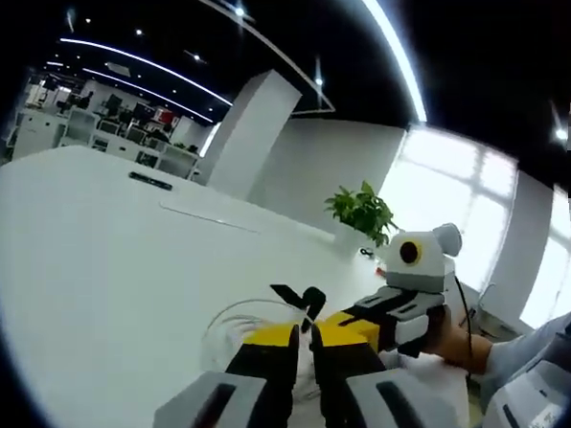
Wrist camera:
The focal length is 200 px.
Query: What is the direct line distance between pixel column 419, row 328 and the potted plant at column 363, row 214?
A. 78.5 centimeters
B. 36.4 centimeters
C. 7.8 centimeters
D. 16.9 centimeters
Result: A
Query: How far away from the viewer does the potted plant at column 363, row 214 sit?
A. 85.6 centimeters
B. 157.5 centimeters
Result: A
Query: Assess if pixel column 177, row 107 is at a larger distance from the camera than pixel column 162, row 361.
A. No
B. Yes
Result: B
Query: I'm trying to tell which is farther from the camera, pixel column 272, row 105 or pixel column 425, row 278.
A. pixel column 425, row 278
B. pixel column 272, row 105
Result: B
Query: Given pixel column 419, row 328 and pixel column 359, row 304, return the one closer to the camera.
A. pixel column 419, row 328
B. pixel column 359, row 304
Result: A
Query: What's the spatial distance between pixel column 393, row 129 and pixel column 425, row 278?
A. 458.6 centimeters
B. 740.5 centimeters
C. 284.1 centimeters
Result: C
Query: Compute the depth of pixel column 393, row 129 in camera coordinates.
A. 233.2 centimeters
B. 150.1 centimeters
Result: A
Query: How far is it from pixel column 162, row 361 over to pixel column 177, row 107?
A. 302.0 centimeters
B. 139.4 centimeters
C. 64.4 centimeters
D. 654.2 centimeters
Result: D
